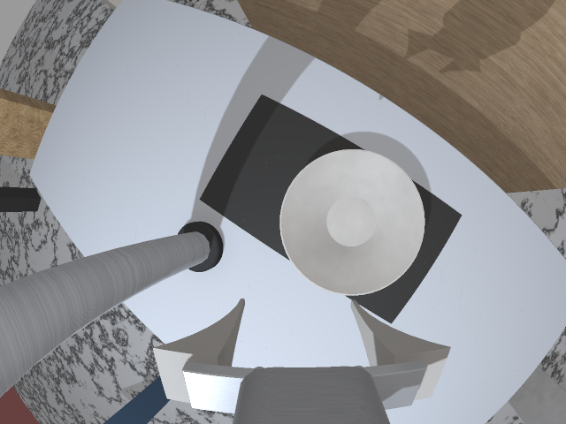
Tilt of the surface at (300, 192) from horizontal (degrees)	40
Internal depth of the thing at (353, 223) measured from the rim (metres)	0.05
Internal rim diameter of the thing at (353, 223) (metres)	0.21
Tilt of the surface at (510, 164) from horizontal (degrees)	90
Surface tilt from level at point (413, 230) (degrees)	40
